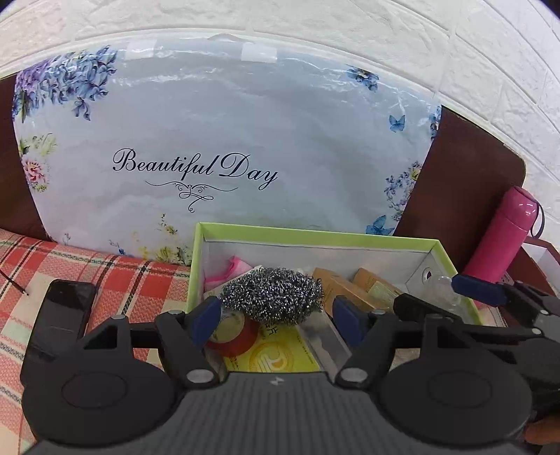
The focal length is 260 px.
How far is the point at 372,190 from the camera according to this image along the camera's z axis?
0.262 meters

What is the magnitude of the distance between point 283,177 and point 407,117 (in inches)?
5.50

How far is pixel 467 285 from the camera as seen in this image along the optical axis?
0.179 metres

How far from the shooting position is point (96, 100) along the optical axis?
0.180m

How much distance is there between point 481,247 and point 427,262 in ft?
0.373

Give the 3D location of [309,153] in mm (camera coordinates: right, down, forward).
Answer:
(31, -78, 235)

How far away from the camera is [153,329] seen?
0.086 meters

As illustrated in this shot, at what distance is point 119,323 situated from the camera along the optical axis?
80 mm

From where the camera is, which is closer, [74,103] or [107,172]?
[74,103]

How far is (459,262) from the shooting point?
13.55 inches

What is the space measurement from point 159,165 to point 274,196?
122 millimetres

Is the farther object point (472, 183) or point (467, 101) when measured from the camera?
point (472, 183)

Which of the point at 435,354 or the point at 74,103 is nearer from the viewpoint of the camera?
the point at 435,354

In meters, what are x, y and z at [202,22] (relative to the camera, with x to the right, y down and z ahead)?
(-0.067, -0.192, 0.168)

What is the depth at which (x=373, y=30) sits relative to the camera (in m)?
0.175

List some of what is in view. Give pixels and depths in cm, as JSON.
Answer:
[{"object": "green-rimmed box", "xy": [315, 235], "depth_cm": 25.1}, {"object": "red tape roll", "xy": [233, 336], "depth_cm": 18.8}, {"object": "black phone", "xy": [61, 322], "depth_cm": 19.8}, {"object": "steel wool scrubber", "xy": [273, 294], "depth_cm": 18.2}]

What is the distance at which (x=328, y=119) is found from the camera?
0.703 ft

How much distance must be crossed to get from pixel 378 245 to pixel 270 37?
0.237 metres
